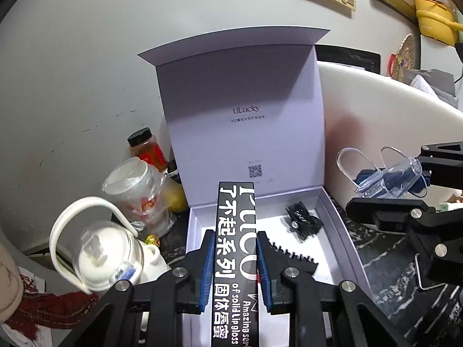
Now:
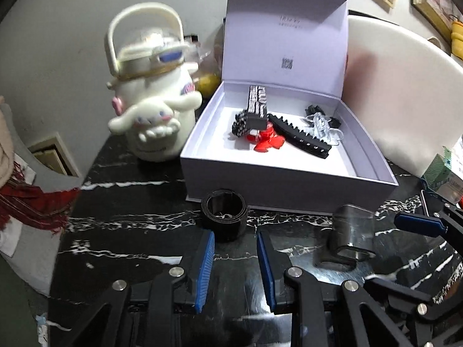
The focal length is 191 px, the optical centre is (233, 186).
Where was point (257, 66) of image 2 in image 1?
hidden
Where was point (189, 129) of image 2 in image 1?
hidden
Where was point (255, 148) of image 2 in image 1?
hidden
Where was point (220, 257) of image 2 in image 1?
out of view
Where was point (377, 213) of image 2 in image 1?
hidden
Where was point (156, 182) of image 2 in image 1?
hidden
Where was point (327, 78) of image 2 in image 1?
[305, 169]
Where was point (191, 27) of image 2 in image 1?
[139, 117]
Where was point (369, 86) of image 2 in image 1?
[356, 161]
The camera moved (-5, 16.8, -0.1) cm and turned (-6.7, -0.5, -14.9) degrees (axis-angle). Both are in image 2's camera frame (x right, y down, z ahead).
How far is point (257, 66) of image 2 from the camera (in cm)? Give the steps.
Match in image 1: hidden, so can't triangulate
Estimated depth ≈ 28.2 cm
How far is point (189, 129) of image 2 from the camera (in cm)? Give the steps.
Match in image 1: hidden, so can't triangulate
Estimated depth ≈ 21.8 cm
